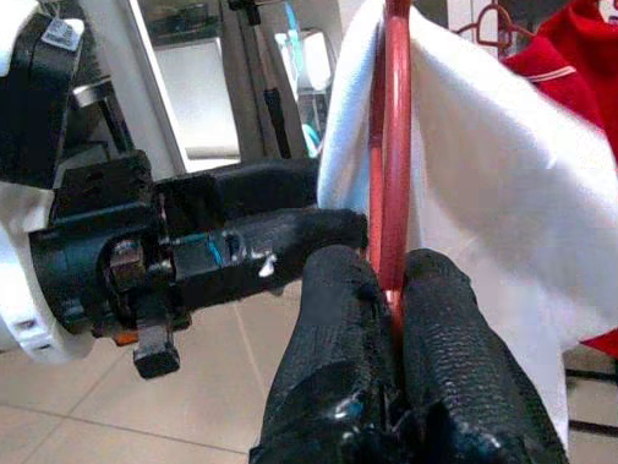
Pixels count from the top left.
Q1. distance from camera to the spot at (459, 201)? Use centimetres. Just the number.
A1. 14

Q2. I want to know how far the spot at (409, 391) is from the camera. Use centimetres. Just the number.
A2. 6

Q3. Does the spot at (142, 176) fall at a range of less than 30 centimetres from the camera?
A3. Yes.

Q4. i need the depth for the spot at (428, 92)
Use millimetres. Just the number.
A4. 114

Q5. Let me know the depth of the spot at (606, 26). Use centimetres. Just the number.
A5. 65

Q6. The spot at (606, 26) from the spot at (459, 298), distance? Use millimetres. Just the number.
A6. 758

